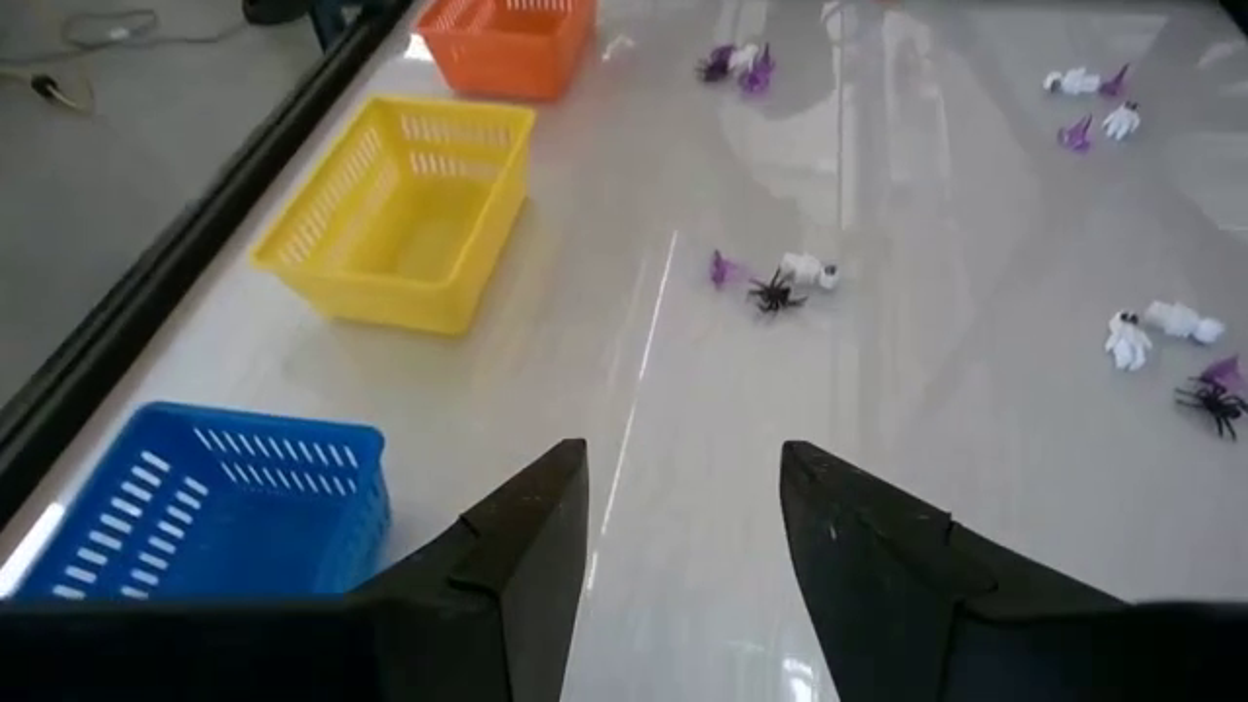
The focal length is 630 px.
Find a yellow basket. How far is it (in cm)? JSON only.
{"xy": [383, 242], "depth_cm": 40.2}
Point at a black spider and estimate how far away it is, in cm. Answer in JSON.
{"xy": [1211, 398], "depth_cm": 31.8}
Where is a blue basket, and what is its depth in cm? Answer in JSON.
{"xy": [231, 506], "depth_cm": 30.1}
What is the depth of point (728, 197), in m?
0.419
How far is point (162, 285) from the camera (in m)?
0.373
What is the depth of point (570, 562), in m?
0.086
